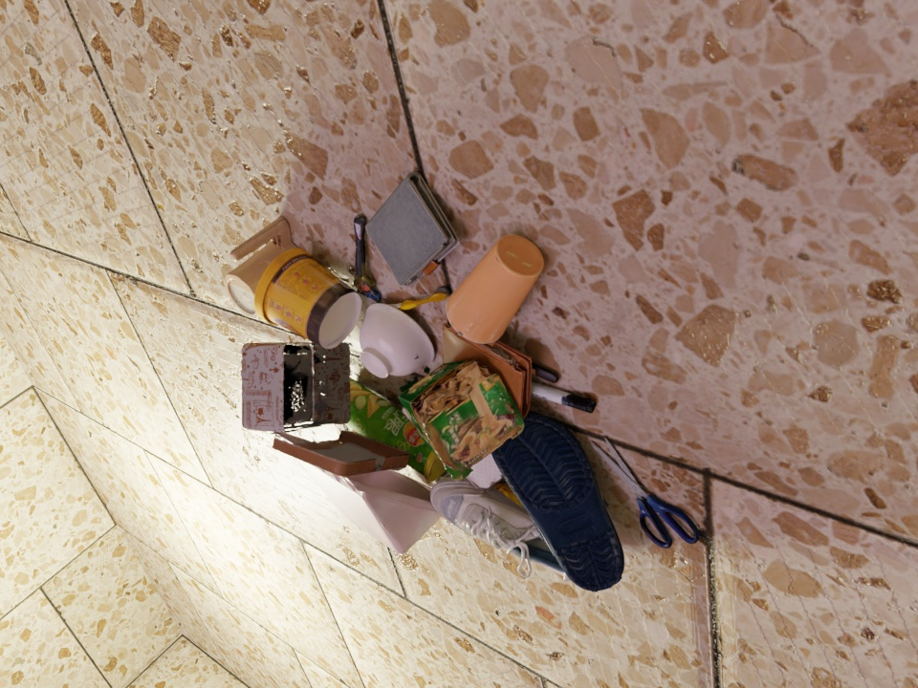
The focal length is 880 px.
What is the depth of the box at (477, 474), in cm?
122.0
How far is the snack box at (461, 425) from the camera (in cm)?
110.0
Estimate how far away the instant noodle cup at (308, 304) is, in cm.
124.7
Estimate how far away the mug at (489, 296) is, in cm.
100.0
